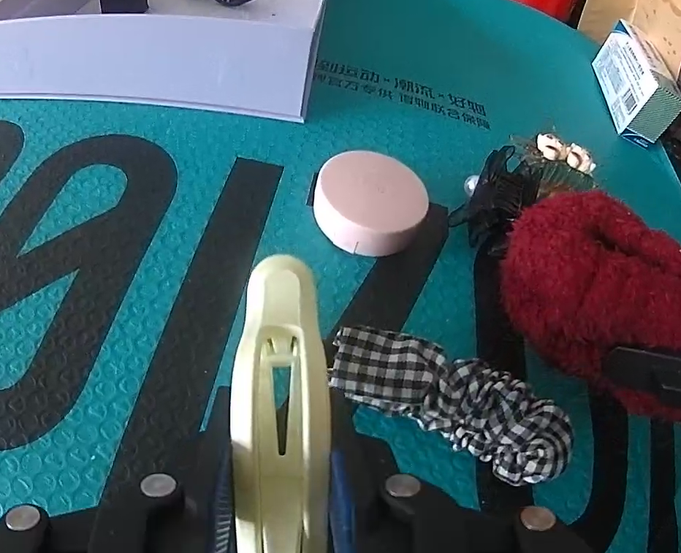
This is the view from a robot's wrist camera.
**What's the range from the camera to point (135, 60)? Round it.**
approx. 22 centimetres

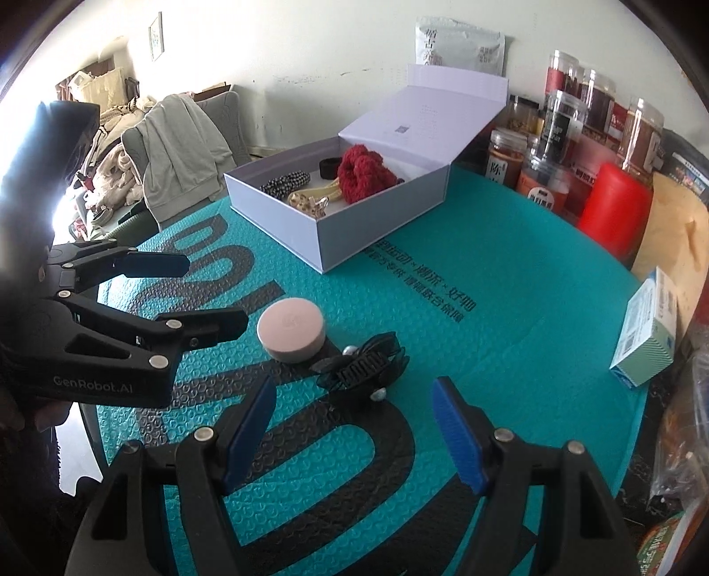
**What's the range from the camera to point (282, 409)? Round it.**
approx. 18 centimetres

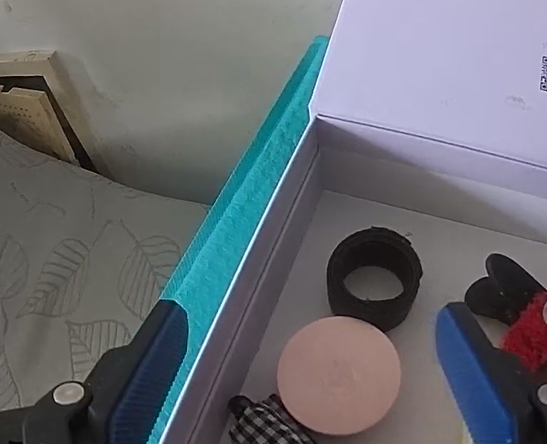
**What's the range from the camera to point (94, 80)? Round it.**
approx. 59 centimetres

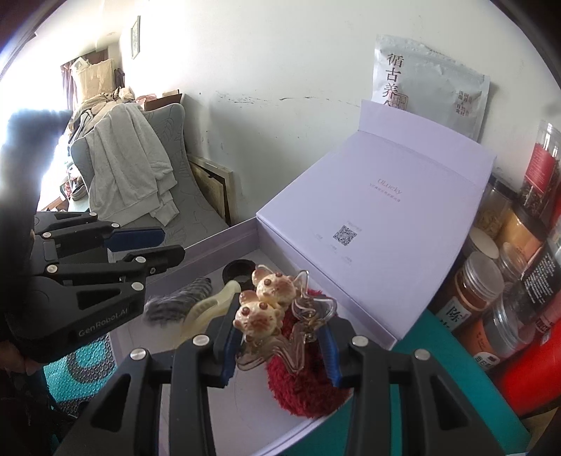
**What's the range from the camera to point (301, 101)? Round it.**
approx. 41 centimetres

